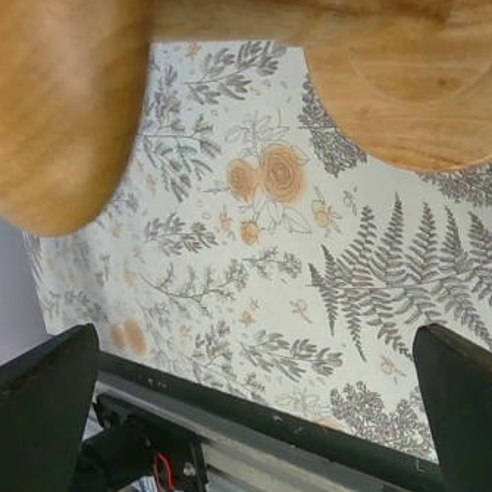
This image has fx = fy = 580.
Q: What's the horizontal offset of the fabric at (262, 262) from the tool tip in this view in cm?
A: 0.2 cm right
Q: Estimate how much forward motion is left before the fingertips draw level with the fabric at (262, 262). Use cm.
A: approx. 18.3 cm
